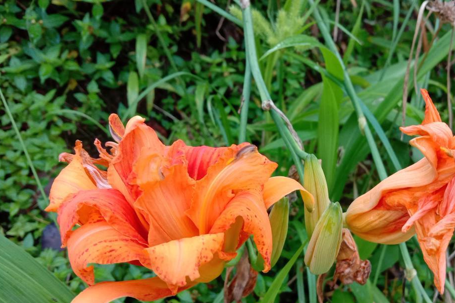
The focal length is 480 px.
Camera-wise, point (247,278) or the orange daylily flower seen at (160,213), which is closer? the orange daylily flower seen at (160,213)
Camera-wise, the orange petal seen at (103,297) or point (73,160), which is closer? the orange petal seen at (103,297)
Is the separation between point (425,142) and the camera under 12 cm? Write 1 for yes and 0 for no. 0
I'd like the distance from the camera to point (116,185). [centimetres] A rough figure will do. roughly 24 cm
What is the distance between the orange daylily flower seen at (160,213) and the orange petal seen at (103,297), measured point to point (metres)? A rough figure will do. roughly 0.05 m
